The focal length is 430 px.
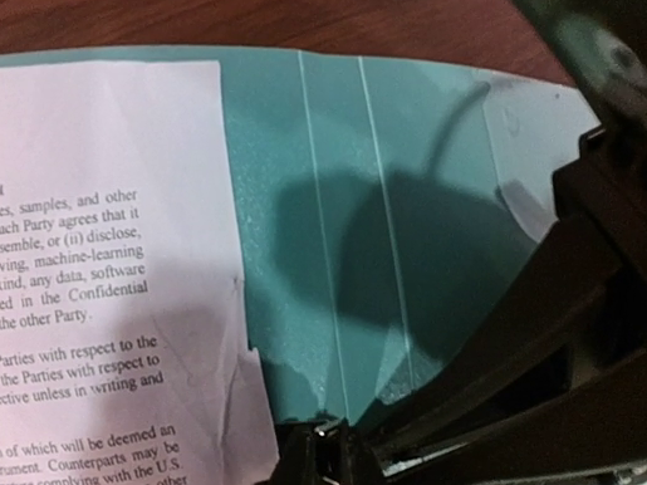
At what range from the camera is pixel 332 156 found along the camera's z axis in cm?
11.8

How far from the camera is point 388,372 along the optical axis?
0.378ft

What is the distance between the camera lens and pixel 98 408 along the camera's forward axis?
86 millimetres

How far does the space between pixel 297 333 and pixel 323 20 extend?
9.6 cm

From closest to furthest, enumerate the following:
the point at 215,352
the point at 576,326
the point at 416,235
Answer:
the point at 576,326, the point at 215,352, the point at 416,235

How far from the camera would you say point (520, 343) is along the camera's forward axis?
0.259 ft

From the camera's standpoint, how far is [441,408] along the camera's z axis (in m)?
0.09

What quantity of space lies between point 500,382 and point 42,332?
105mm

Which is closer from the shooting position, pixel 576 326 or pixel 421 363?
pixel 576 326

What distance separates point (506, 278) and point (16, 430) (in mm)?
150

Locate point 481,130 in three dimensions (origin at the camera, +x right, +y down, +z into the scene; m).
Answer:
(0.056, -0.039, 0.141)

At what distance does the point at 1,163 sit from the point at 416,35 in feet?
0.45

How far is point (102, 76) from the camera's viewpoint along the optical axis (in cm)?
9.8

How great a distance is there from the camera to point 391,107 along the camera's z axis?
128 millimetres

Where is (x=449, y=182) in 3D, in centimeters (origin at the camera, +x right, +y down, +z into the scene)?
(4.0, -1.9, 13.2)

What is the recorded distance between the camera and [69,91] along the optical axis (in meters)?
0.09

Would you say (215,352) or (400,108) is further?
(400,108)

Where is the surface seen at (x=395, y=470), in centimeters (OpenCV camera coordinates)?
(2.0, 6.5, 10.9)

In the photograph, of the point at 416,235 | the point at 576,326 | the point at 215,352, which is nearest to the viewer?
the point at 576,326

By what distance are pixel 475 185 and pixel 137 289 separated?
4.24 inches

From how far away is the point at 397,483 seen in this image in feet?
0.28

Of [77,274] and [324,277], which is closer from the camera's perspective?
[77,274]
